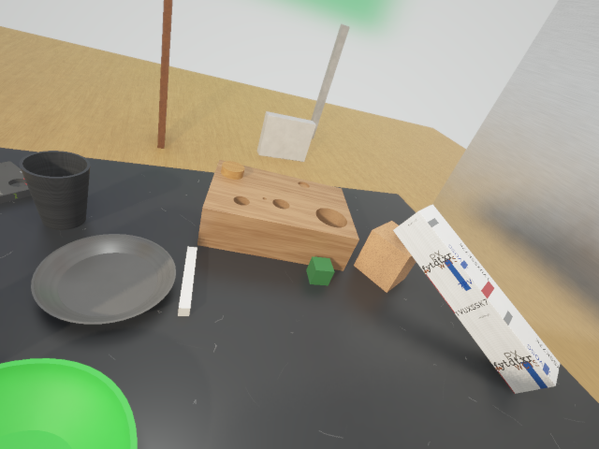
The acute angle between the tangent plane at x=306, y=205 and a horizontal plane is 0 deg.
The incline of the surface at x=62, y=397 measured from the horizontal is 42 deg.
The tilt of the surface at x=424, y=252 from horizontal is 90 deg.
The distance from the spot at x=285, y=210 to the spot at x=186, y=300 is 18.4 centimetres.
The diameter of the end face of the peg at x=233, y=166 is 3.5 centimetres.
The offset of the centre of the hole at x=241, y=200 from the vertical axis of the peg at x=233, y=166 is 7.6 centimetres.
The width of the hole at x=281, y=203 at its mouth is 2.6 centimetres.
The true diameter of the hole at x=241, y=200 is 2.3 centimetres.
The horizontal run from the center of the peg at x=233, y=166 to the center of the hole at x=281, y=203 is 9.8 centimetres.
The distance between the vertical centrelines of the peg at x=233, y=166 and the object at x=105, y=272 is 22.2 centimetres.
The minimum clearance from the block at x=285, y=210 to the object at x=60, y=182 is 13.5 centimetres.
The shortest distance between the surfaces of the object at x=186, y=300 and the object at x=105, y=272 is 0.9 centimetres.
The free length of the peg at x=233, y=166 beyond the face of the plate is 1.3 centimetres.
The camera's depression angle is 33 deg.
